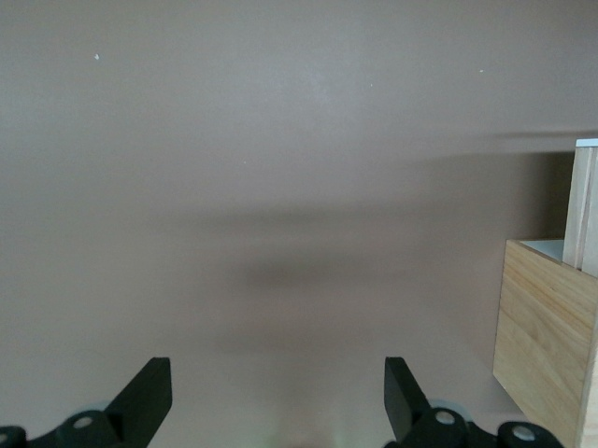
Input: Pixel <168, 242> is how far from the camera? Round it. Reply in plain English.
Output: It's about 60 cm away.
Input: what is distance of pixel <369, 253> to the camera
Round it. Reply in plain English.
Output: That's 60 cm.
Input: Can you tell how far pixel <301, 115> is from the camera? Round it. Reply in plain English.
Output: I'd say 54 cm.
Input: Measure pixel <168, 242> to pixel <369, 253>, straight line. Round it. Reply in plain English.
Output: Somewhere around 33 cm.
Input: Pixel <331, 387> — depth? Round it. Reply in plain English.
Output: 67 cm from the camera.
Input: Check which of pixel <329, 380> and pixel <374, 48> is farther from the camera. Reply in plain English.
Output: Pixel <329, 380> is more distant.
